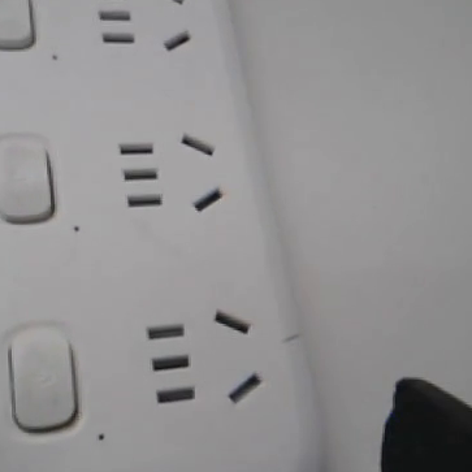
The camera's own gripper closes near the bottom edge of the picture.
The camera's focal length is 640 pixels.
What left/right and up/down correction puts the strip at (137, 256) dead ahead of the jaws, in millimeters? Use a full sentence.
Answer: The alignment correction needed for the strip at (137, 256) in the end effector's frame is 9 mm to the left and 31 mm up.
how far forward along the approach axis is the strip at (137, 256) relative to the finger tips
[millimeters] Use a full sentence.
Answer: The strip at (137, 256) lies ahead of the gripper tips, along the gripper axis, by 21 mm.
